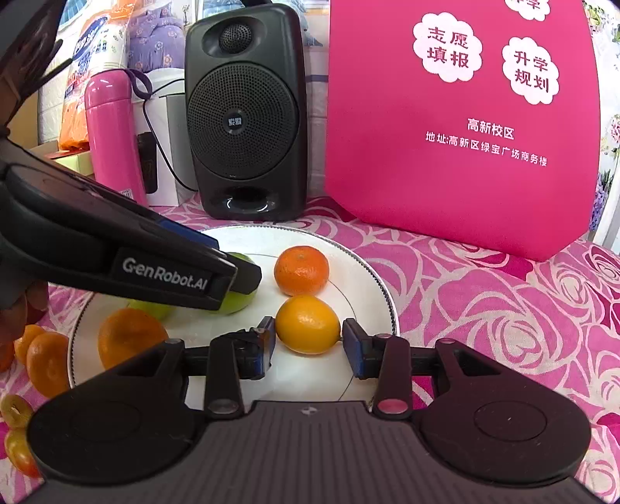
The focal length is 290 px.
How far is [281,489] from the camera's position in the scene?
0.035m

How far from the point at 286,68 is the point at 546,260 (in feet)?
1.056

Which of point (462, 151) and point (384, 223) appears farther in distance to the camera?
point (384, 223)

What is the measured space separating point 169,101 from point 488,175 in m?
0.356

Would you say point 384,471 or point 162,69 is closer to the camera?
point 384,471

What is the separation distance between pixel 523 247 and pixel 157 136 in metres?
0.431

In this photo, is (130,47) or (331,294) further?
(130,47)

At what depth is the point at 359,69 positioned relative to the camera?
21.3 centimetres

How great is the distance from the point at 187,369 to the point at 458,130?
0.262 meters

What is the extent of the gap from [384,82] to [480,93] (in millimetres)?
90

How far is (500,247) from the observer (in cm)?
24.4

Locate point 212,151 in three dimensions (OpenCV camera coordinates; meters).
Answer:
(-0.097, -0.099, 0.264)

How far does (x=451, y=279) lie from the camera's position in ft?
0.702

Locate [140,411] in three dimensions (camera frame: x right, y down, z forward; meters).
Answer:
(-0.037, 0.035, 0.048)

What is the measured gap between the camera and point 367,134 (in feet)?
0.773

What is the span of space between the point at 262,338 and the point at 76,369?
0.382ft

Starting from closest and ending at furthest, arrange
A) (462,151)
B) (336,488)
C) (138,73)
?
(336,488) → (462,151) → (138,73)

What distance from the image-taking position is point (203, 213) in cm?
32.6

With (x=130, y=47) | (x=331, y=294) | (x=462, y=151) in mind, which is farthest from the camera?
(x=130, y=47)

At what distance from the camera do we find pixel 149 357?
0.075 meters

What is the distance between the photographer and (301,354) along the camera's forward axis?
0.161m

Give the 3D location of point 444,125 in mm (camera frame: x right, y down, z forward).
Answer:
(118, -111, 218)

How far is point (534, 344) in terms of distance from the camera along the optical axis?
0.504 feet
